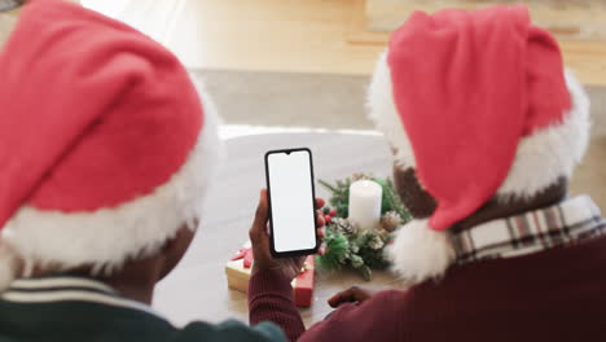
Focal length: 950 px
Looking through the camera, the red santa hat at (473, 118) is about 1.20 m away.
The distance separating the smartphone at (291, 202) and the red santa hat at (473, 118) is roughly 0.40 m.
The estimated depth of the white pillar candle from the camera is 1.57 m.
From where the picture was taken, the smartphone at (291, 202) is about 1.50 m away.
